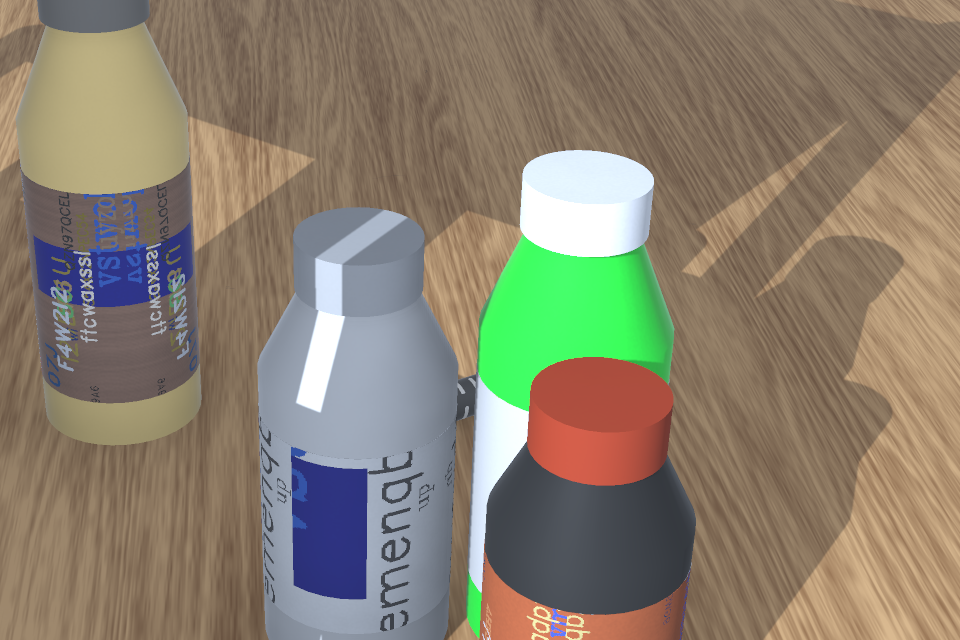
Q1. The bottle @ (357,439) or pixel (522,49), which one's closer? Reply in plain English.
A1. Between pixel (522,49) and the bottle @ (357,439), the one closer to the camera is the bottle @ (357,439).

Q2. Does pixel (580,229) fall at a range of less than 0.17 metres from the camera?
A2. nope

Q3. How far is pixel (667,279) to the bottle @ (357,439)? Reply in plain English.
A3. The estimated distance from the bottle @ (357,439) to pixel (667,279) is 0.254 metres.

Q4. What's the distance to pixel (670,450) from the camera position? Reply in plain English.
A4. Seen from the camera, pixel (670,450) lies at a depth of 0.506 metres.

